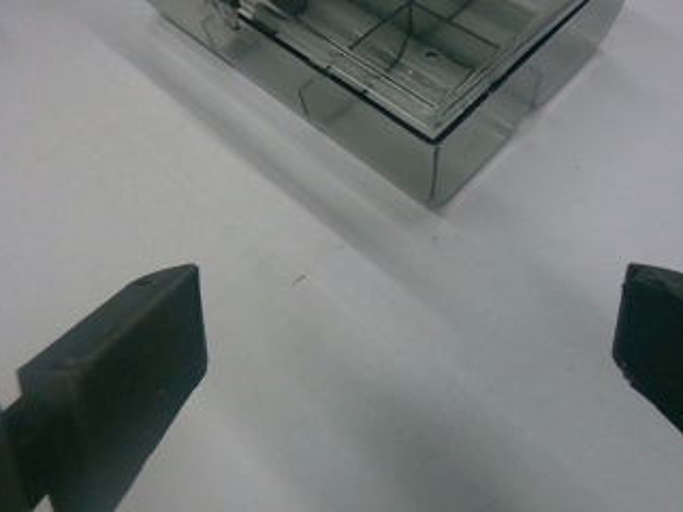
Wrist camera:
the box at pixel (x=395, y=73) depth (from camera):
20 centimetres
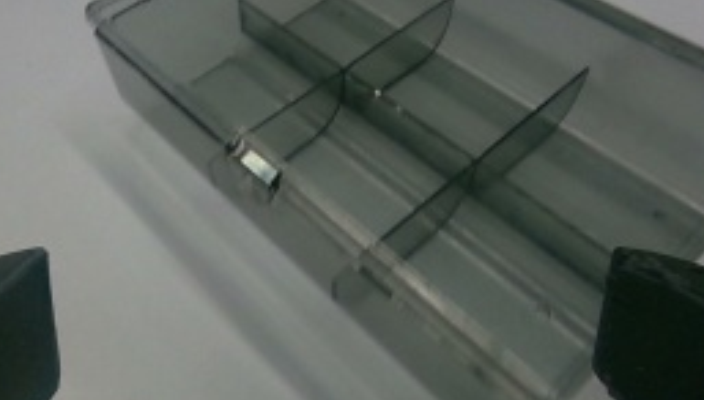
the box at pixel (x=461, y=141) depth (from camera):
23 centimetres
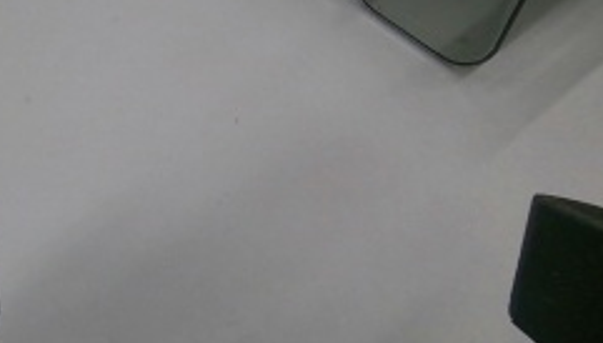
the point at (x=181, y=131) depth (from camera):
18 centimetres
